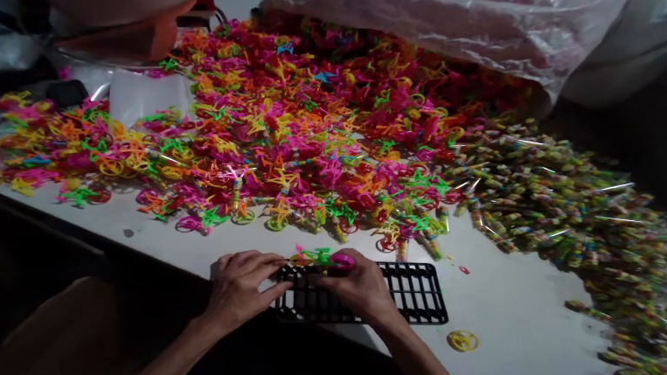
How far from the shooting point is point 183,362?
0.753 ft

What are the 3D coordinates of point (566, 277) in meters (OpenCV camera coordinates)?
(0.344, 0.186, 0.463)

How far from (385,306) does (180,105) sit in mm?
551

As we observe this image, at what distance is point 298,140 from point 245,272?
0.916 ft

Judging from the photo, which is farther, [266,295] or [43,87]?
[43,87]

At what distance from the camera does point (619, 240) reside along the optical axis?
1.500 feet

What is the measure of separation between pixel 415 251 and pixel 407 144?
26.4 cm

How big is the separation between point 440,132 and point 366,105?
158 millimetres

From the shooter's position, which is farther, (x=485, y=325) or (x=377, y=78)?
(x=377, y=78)

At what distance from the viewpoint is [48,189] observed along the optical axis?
1.158 feet

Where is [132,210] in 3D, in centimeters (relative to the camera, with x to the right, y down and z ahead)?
(-29.6, 4.4, 36.5)

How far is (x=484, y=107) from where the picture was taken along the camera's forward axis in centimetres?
60.9

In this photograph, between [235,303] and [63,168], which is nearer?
[235,303]

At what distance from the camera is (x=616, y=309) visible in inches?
16.91

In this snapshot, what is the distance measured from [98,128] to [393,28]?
0.54 metres

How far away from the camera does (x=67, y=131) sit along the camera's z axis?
1.276 feet

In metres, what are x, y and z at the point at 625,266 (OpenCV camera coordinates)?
(0.400, 0.153, 0.448)

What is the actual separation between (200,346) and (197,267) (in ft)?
0.41

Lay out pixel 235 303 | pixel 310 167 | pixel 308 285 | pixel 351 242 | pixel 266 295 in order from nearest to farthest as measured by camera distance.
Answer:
pixel 235 303
pixel 266 295
pixel 308 285
pixel 351 242
pixel 310 167

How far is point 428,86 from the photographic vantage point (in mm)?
618

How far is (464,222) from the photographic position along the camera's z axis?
48.6 cm

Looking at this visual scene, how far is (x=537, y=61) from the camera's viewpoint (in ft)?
1.70

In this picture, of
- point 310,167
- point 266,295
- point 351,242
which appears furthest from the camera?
point 310,167
